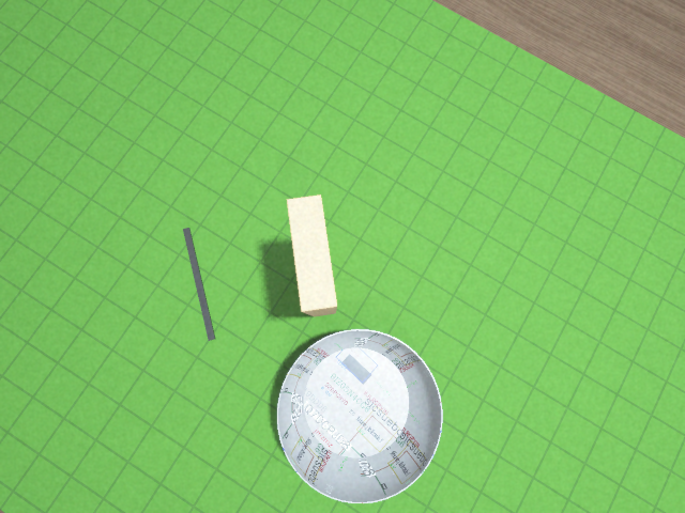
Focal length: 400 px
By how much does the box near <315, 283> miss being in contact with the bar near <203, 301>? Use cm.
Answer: 12.3
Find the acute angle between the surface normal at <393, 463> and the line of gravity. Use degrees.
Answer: 65
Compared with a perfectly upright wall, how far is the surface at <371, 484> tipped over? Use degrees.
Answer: 17
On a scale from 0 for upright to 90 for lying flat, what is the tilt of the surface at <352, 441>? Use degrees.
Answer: 90
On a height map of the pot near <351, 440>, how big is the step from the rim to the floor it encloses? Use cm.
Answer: 6.3
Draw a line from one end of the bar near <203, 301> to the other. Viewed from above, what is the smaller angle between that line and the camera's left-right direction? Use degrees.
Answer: 74
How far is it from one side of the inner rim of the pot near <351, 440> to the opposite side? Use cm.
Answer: 16.8
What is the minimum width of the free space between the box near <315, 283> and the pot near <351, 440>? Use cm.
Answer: 2.1
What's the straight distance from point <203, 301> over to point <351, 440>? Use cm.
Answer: 24.3
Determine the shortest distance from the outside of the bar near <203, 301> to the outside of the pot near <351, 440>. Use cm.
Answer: 11.2
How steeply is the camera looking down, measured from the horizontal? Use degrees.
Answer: 80
